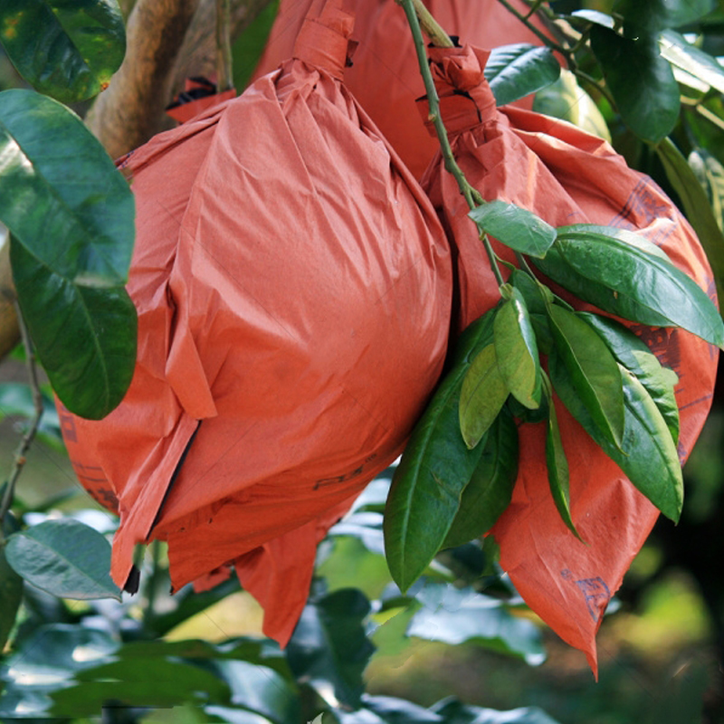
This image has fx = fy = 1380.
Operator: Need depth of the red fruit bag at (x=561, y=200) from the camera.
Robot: ~67.1 centimetres
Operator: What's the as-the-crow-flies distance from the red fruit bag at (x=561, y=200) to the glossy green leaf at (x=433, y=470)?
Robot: ~15.1 centimetres
